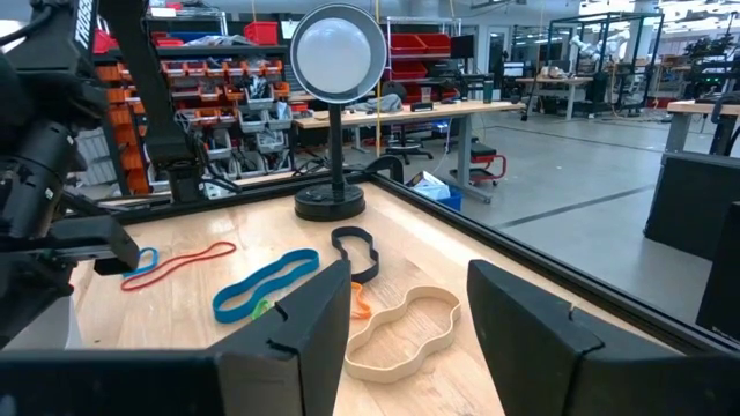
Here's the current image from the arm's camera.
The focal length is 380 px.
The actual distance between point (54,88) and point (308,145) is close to 98.3 inches.
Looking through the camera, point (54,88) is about 12.2 inches away.
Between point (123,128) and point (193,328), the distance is 90.5 inches.
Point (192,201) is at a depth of 27.3 inches.
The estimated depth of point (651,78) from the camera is 190.8 inches.
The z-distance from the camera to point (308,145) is 109.0 inches.
